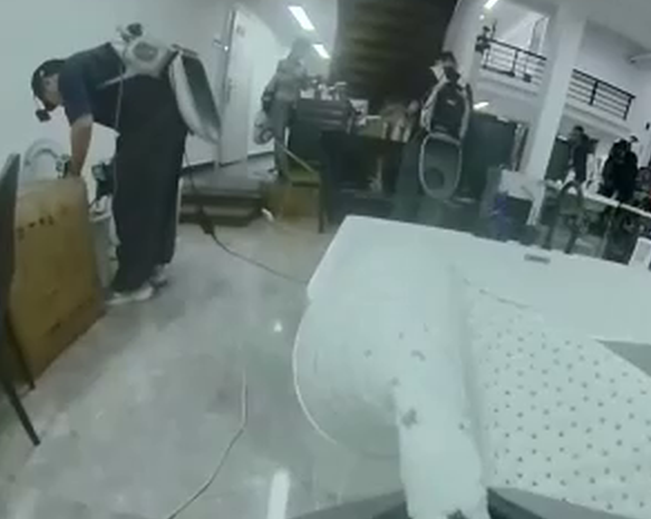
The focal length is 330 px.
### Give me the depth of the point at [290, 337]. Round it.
Maybe 1.5 m.

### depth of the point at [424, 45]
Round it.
Estimated at 3.8 m.

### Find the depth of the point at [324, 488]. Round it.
It's about 0.8 m away.

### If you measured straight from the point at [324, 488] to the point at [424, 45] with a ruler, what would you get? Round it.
roughly 4.6 m

